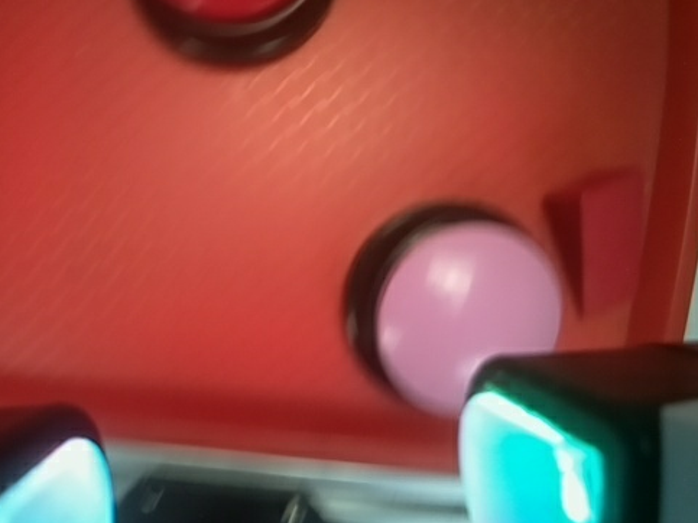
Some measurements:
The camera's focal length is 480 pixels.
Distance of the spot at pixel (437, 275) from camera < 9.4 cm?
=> no
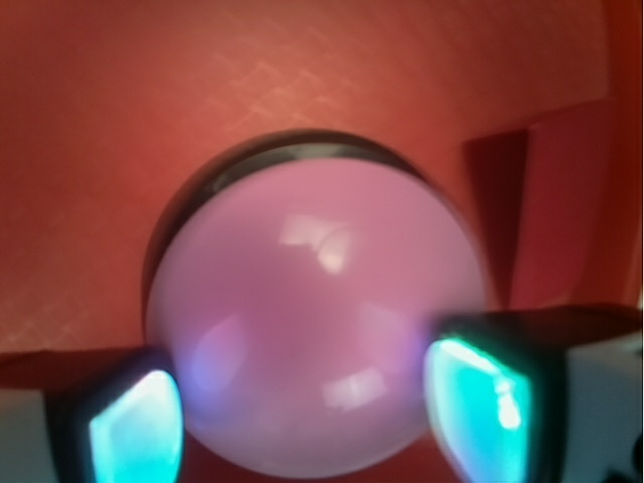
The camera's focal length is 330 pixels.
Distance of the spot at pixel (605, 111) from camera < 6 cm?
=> no
